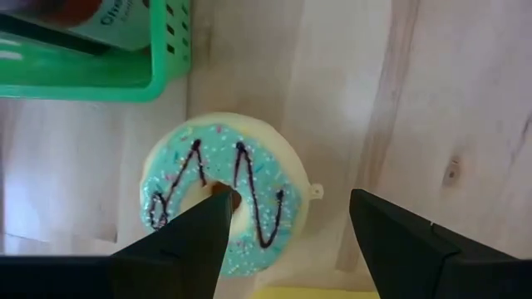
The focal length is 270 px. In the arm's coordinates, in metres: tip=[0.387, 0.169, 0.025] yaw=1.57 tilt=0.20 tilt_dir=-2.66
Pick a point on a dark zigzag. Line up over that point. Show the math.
Dark zigzag: at (254, 200)
Spot straight below the gripper: (293, 192)
Gap right in the picture ≈ -0.017 m
Gap up in the picture ≈ -0.004 m
Picture right, in the arm's axes = (cos(yaw), sin(yaw)) = (cos(1.57), sin(1.57)) = (0.001, 1.000)
Picture up, in the arm's axes = (-sin(yaw), cos(yaw)) = (-1.000, 0.001)
Move = gap right × picture right + gap up × picture up = -0.017 × (0.001, 1.000) + (-0.004) × (-1.000, 0.001) = (0.004, -0.017) m
Goal = tip + move = (0.387, 0.169) + (0.004, -0.017) = (0.391, 0.152) m
Distance to move = √(0.004² + (-0.017)²) = 0.017 m
Already lined up (within 0.02 m)? 0.017 < 0.02, so yes
